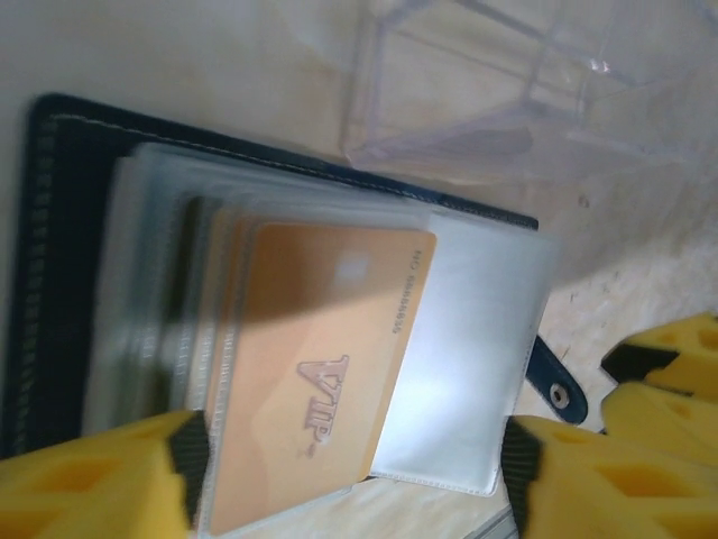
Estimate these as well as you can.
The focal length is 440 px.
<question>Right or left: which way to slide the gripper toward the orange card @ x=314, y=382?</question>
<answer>For the orange card @ x=314, y=382, it's left.</answer>
